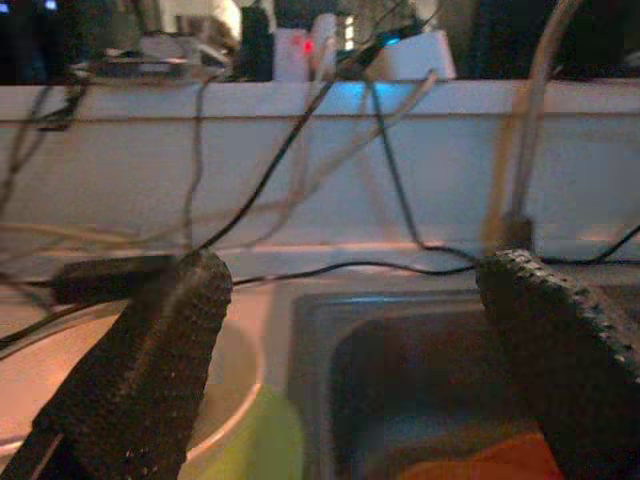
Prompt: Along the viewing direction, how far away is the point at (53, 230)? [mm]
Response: 474

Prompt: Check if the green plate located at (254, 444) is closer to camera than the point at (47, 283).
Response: Yes

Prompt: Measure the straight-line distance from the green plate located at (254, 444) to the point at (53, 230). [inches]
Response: 14.9

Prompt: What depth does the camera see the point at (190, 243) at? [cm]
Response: 48.5

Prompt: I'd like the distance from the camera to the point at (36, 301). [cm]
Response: 44.9

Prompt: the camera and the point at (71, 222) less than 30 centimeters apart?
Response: No

